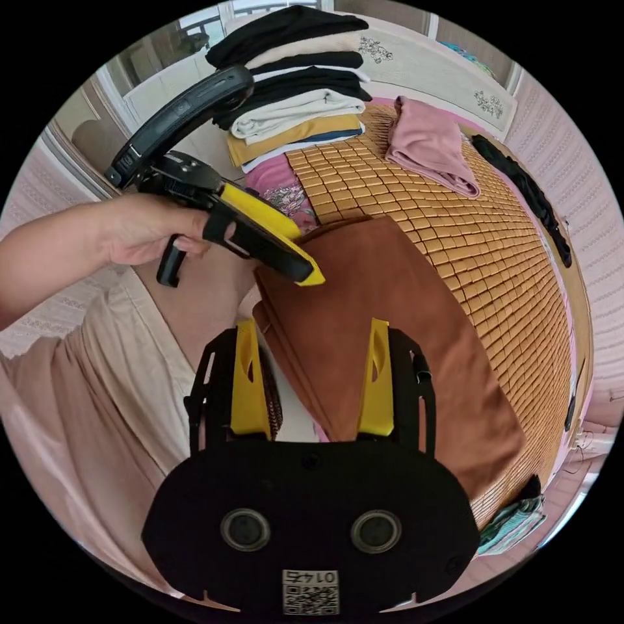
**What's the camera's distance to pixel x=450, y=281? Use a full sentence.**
The distance from the camera to pixel x=450, y=281 comes out to 0.225 metres.

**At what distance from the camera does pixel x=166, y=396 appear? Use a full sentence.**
Measured from the camera, pixel x=166, y=396 is 0.128 metres away.

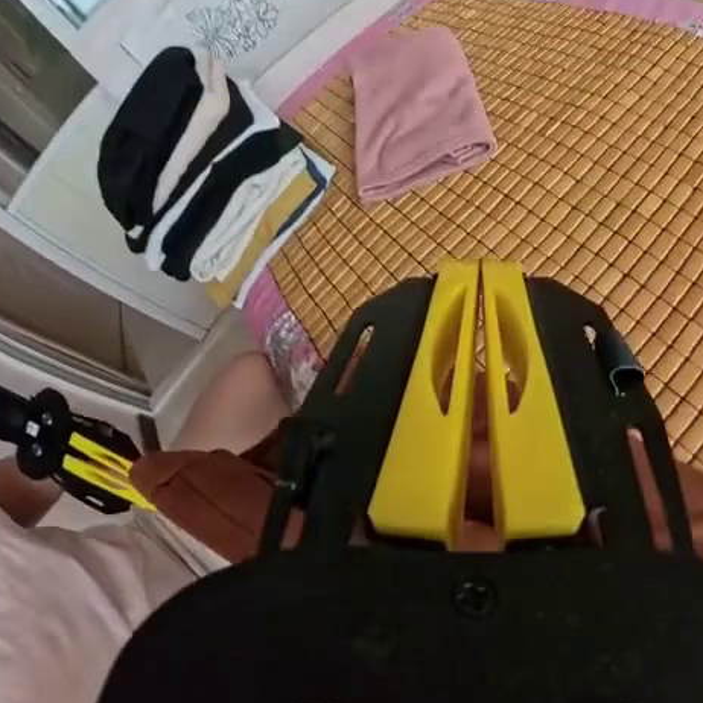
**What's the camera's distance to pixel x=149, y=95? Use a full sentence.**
The distance from the camera to pixel x=149, y=95 comes out to 0.491 metres.

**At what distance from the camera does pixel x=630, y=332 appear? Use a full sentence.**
Measured from the camera, pixel x=630, y=332 is 0.362 metres away.

